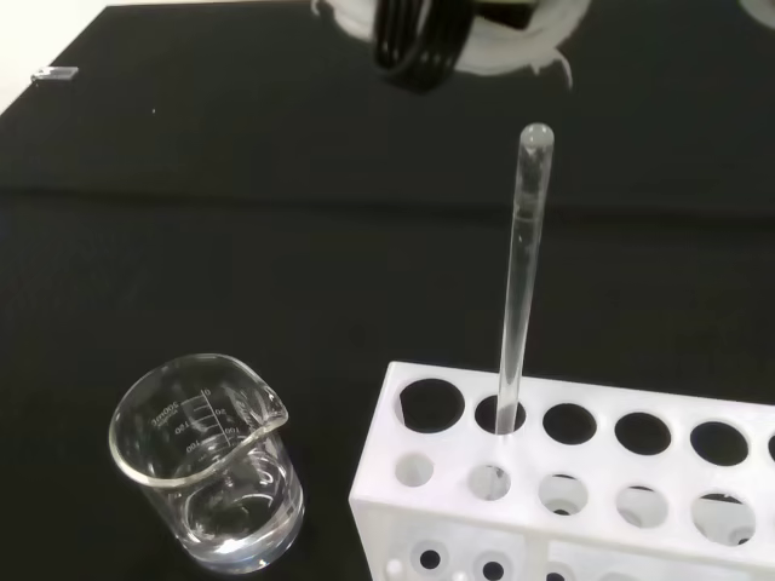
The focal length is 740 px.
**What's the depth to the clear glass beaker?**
It's roughly 37.8 centimeters from the lens.

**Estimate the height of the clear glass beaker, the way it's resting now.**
Its top is 9.9 centimeters up.

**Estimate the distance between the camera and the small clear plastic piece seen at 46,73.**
Estimated at 77.1 centimeters.

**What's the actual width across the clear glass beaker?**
7.0 centimeters

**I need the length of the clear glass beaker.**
Estimated 11.4 centimeters.

